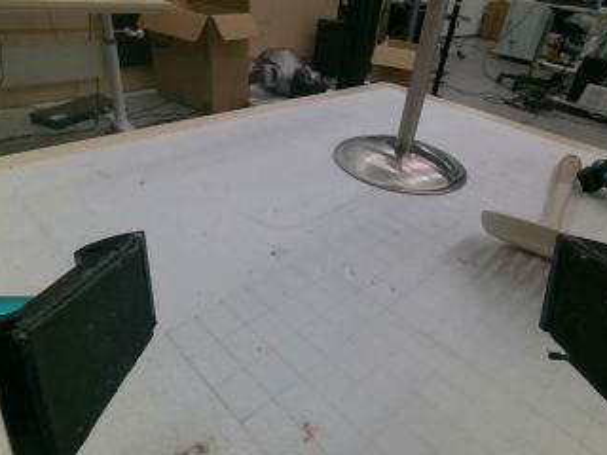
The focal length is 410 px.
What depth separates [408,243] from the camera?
0.34 meters

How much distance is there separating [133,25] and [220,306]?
233.3cm

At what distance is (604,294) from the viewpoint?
78 millimetres

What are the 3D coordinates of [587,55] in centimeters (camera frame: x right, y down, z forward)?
(213.8, -129.5, 306.6)

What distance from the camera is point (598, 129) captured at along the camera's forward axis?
2889mm

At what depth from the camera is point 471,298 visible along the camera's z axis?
0.29 metres

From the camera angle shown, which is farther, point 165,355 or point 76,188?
point 76,188

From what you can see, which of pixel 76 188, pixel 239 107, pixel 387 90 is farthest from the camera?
pixel 239 107

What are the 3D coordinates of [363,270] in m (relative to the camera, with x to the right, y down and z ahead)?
(0.044, 0.031, 0.301)

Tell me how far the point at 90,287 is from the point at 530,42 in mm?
4551

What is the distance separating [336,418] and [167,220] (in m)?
0.20

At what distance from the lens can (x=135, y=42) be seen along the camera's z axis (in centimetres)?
226.7

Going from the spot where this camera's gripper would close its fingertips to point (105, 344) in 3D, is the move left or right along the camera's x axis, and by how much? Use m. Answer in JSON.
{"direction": "left", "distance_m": 0.045}

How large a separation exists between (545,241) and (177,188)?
12.11 inches

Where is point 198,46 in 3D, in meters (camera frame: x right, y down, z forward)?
(-0.525, -0.904, 2.049)

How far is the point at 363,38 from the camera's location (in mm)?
2276

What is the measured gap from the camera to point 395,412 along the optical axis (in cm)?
20.8

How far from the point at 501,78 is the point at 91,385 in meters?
4.16

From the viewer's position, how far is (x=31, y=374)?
0.177 ft

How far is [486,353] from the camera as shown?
0.808ft

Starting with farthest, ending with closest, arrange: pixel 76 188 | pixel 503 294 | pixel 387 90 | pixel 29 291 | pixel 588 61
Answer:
pixel 588 61
pixel 387 90
pixel 76 188
pixel 503 294
pixel 29 291

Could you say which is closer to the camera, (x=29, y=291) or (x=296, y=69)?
(x=29, y=291)

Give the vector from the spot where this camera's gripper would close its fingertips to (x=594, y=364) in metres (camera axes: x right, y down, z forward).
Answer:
(0.047, 0.020, -0.033)

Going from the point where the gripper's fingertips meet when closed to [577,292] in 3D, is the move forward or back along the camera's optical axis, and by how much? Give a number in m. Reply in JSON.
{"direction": "back", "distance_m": 0.029}

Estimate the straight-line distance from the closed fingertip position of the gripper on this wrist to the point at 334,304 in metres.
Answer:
0.16

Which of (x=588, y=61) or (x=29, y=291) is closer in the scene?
(x=29, y=291)

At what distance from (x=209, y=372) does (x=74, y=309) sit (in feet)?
0.55
